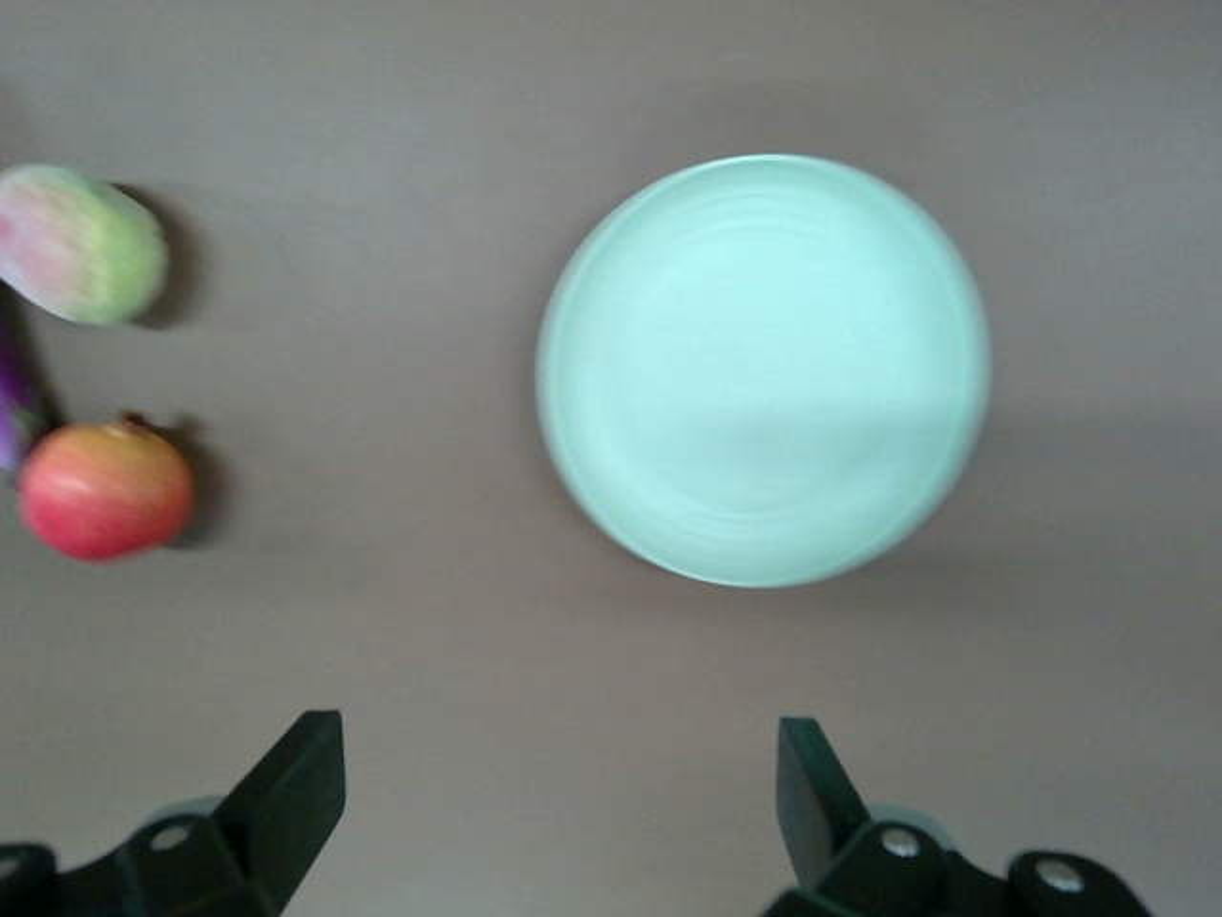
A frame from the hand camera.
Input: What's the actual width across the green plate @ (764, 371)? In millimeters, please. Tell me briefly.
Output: The width across the green plate @ (764, 371) works out to 247 mm.
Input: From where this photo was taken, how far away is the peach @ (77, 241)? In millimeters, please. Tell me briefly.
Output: The range from the camera to the peach @ (77, 241) is 357 mm.
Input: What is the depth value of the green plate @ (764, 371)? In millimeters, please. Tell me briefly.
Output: The distance between the lens and the green plate @ (764, 371) is 404 mm.
